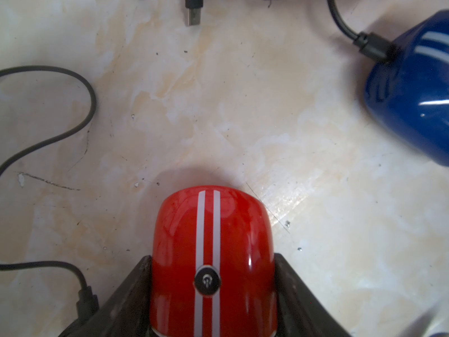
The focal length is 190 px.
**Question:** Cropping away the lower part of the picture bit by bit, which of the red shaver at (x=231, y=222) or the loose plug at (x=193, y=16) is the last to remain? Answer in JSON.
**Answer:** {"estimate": "the loose plug"}

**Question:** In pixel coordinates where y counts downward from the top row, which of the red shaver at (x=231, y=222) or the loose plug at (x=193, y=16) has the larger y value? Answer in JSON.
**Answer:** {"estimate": "the red shaver"}

